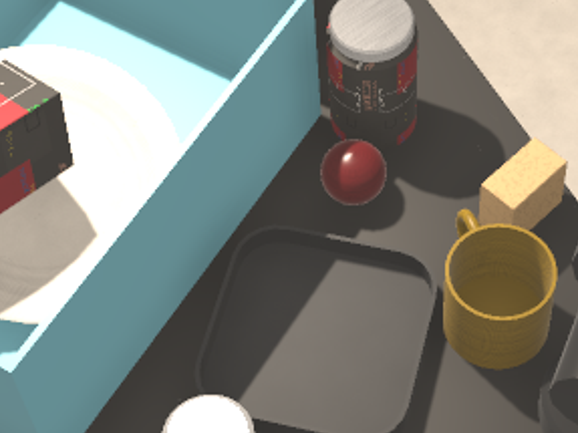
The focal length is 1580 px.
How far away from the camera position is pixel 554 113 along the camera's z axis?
250.5 centimetres

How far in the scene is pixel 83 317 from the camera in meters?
1.174

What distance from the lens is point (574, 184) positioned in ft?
7.974

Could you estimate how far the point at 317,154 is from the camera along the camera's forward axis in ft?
4.602

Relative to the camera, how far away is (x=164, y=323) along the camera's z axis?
4.319 ft

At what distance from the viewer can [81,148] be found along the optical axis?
4.470 feet

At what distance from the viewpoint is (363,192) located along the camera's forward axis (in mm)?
1335

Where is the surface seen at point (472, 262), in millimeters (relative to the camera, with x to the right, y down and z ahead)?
(150, 38, 1293)

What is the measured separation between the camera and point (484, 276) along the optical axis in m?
1.320

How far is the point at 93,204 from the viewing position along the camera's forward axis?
4.433ft

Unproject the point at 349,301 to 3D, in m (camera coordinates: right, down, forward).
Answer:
(0.050, 0.070, 1.317)

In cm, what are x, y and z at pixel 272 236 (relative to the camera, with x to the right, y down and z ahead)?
(-1.4, 1.7, 134.4)
